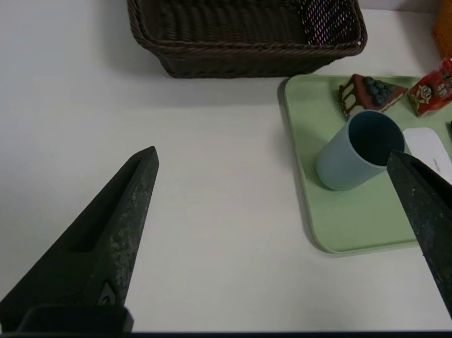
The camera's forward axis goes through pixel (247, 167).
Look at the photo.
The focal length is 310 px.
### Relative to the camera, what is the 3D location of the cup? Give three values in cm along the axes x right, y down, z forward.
(11.2, -0.9, 33.5)

